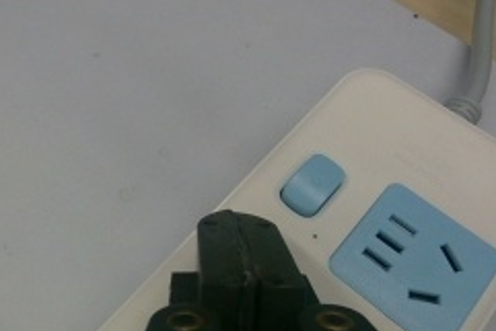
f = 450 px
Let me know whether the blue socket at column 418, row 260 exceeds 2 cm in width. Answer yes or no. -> Yes
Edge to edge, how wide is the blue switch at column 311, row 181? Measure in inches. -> 0.5 in
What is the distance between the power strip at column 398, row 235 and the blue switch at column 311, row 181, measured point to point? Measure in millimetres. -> 26 mm
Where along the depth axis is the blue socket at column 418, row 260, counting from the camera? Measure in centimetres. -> 11.3 cm
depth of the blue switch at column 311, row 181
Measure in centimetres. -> 12.0 cm
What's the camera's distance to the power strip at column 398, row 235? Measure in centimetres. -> 11.5 cm
